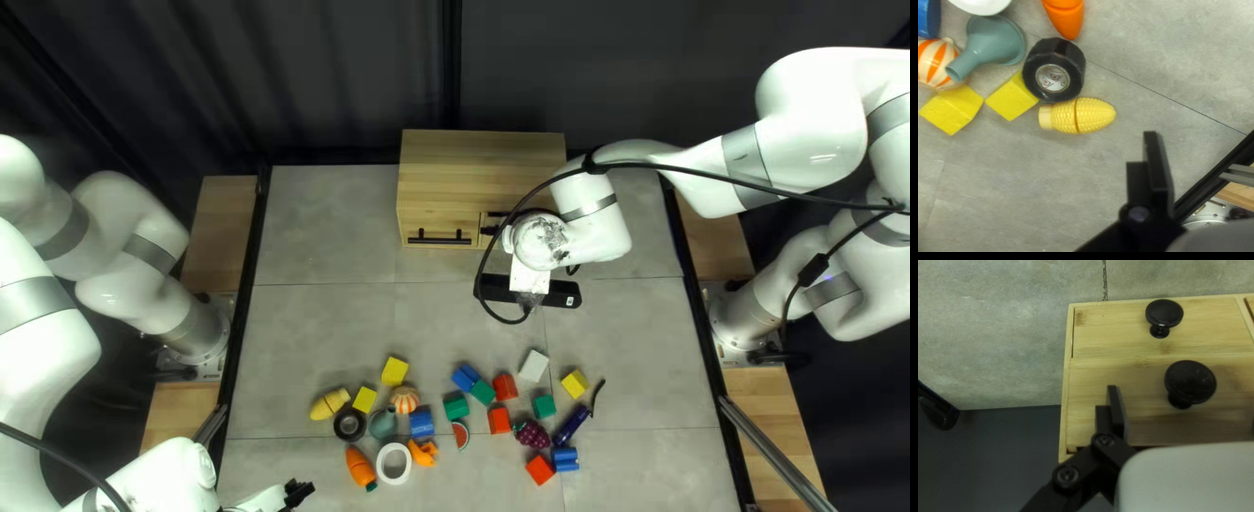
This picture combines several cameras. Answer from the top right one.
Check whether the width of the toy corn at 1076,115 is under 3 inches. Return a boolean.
true

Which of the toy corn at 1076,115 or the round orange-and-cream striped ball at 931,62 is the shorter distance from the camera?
the round orange-and-cream striped ball

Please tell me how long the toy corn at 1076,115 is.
approx. 3.1 inches

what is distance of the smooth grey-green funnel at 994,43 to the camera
approx. 12.6 inches

